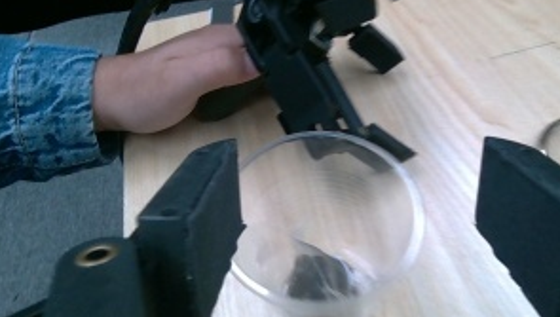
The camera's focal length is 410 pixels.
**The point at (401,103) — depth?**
Around 29.7 centimeters.

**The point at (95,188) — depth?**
Around 114.1 centimeters.

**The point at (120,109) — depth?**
Around 27.4 centimeters.

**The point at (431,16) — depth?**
Around 36.0 centimeters.

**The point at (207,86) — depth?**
Around 26.7 centimeters.

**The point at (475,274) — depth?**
Around 21.4 centimeters.

